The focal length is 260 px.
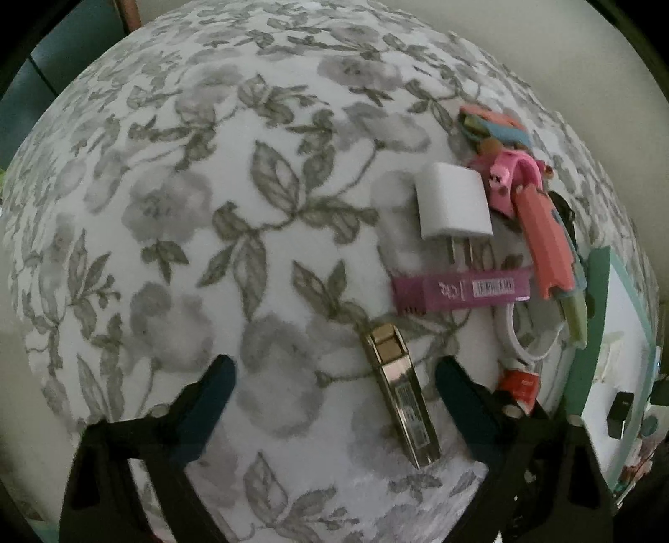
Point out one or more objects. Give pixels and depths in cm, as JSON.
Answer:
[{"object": "gold stick", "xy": [401, 393], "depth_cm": 11.2}]

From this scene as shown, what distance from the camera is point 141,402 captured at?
114 mm

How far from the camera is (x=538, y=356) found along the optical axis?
0.468 ft

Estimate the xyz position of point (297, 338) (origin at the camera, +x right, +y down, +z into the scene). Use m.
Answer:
(-0.018, 0.027, 0.131)

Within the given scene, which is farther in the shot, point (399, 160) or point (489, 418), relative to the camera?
point (399, 160)

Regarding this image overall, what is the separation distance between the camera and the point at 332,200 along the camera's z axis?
14.5 cm

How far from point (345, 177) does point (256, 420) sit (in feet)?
0.494

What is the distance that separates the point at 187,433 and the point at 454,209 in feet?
0.508

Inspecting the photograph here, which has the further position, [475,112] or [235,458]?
[475,112]

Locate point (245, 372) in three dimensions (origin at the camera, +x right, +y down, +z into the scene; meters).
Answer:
(-0.047, 0.045, 0.125)

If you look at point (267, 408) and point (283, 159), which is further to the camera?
point (283, 159)

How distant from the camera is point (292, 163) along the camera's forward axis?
148 mm

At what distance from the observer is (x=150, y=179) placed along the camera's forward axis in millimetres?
137

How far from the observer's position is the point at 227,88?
15.6 cm

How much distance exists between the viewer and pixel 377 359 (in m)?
0.119

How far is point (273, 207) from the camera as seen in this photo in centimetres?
14.1

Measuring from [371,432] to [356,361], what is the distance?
43 mm
